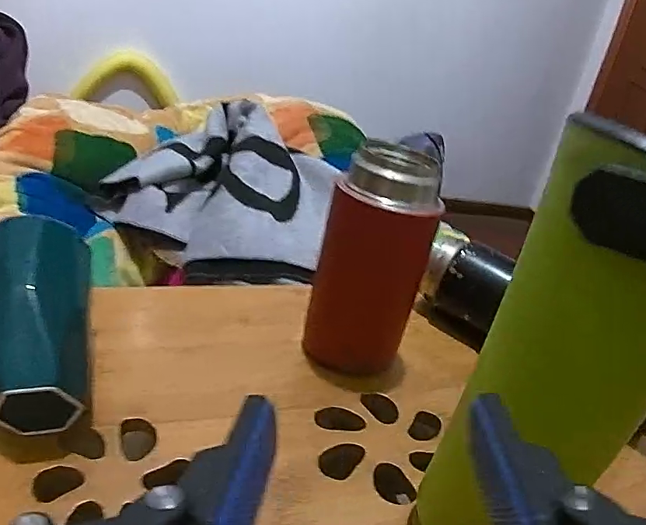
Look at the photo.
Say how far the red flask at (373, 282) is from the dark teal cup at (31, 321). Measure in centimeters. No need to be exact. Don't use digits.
seventeen centimetres
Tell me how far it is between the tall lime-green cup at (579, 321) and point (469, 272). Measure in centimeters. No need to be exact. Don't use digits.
twenty-two centimetres
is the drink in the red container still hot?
Can't tell its temperature, or whether there's a drink in it, from a photo.
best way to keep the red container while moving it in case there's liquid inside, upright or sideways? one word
Upright
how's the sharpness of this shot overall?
A bit soft and blurry
